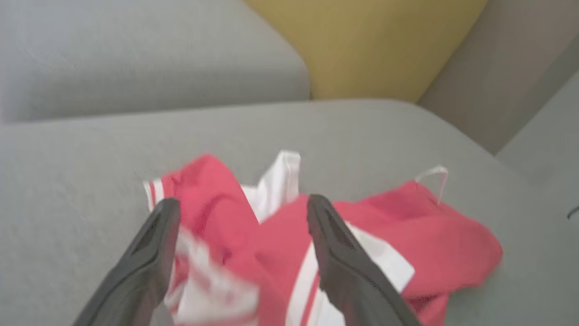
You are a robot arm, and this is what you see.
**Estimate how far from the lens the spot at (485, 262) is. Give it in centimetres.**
Approx. 31.0 centimetres.

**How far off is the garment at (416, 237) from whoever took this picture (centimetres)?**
Approx. 28.2 centimetres.

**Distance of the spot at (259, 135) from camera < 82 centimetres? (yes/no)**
Yes.

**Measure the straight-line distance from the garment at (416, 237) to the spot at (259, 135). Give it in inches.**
Approx. 7.9 inches.

